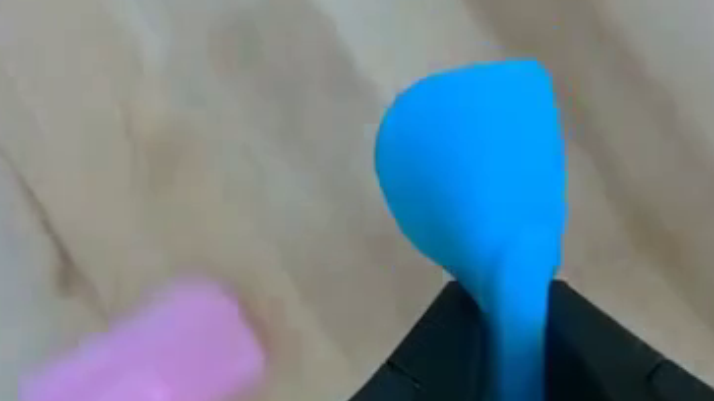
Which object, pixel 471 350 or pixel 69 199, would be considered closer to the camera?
pixel 471 350

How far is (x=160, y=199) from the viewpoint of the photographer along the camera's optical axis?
16.9 cm

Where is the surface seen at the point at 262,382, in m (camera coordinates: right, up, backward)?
(-0.023, -0.045, -0.164)

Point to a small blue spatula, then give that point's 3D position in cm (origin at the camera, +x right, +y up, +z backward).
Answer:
[473,154], at (1.7, 0.7, -9.1)

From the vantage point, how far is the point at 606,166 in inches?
5.77

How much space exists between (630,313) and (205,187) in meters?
0.109

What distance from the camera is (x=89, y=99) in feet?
0.564

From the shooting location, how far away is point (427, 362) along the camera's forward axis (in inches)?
2.91

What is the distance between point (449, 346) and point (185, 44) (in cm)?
11.8

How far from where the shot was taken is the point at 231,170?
0.541 feet

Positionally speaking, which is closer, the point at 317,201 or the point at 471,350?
the point at 471,350

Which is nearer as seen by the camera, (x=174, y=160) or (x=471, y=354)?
(x=471, y=354)

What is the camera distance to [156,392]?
0.546ft

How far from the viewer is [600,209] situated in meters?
0.147

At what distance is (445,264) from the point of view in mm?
96

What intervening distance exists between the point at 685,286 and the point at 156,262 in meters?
0.130

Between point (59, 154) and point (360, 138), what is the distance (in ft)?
0.252

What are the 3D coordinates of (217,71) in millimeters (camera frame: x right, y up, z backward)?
(-34, 32, -165)
